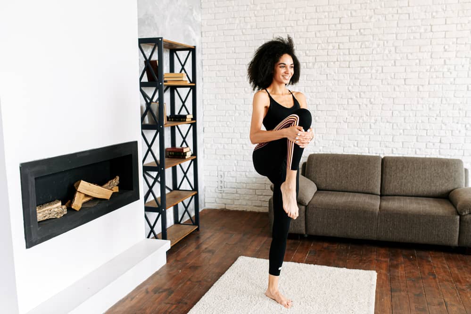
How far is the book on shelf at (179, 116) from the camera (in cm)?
416.0
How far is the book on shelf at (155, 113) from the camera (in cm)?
377.3
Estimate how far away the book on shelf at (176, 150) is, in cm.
426.6
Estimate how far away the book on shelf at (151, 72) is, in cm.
377.3
